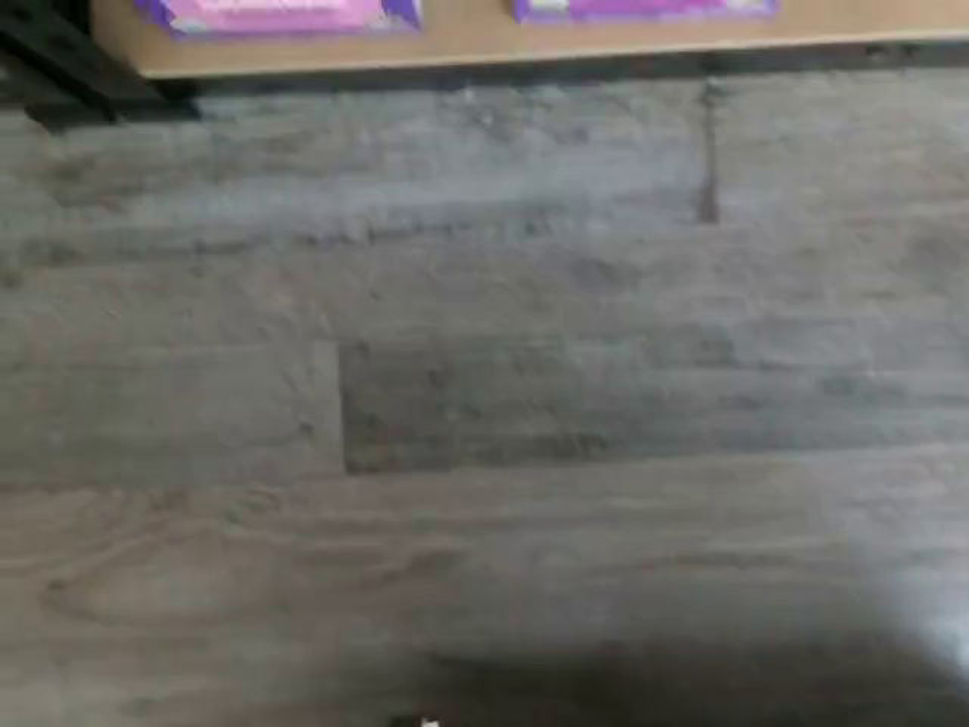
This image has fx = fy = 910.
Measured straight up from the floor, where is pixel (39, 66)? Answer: Its height is 92 mm.
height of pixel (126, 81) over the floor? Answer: Its height is 69 mm.
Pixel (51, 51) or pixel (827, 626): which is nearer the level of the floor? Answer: It's pixel (827, 626).
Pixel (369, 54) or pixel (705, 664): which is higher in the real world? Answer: Pixel (369, 54) is higher.
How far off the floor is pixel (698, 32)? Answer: It's 71 mm up.
